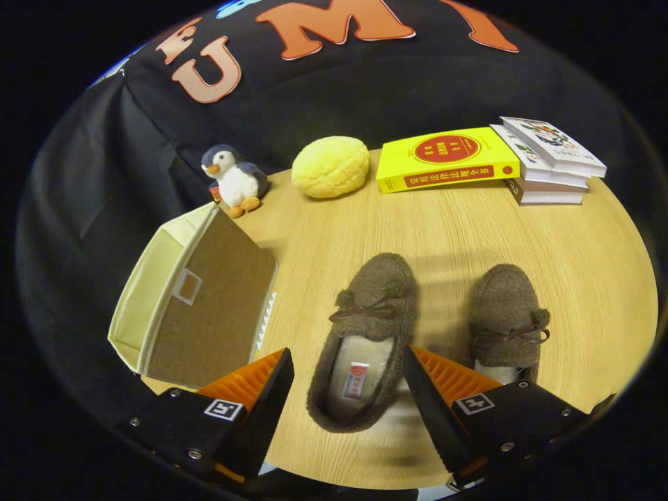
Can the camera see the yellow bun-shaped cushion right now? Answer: yes
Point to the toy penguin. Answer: [233, 179]
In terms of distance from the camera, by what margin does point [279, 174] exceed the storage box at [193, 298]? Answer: 17.2 inches.
